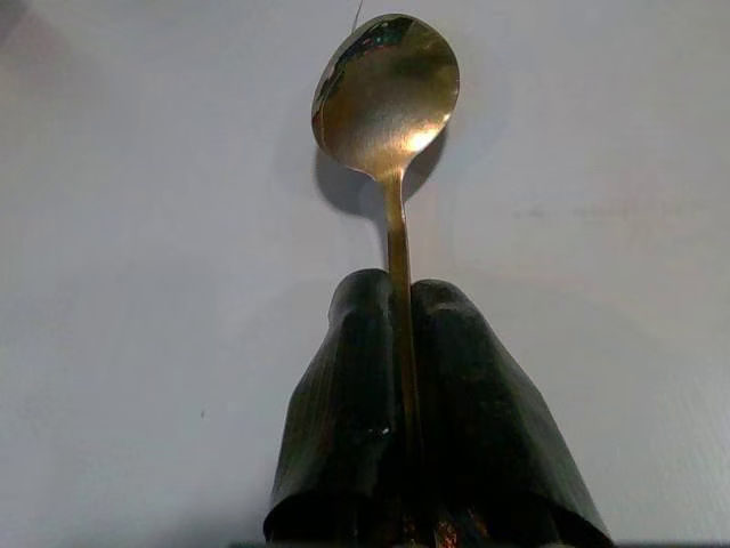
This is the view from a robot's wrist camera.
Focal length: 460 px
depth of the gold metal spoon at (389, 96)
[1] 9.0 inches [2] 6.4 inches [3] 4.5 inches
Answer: 3
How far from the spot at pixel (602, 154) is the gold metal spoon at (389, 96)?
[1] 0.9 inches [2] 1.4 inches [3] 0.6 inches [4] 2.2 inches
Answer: 4
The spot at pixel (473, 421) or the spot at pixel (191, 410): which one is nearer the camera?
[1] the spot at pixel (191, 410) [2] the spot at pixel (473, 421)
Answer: 2
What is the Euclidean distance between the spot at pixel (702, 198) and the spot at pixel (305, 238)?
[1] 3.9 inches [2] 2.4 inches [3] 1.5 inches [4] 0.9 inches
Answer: 1
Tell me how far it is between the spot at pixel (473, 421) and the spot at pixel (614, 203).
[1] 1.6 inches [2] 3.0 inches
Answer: 2
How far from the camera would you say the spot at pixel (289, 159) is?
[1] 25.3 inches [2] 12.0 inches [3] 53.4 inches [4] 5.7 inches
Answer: 4
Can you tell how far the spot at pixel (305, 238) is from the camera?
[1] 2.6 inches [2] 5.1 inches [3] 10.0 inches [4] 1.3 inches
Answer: 2
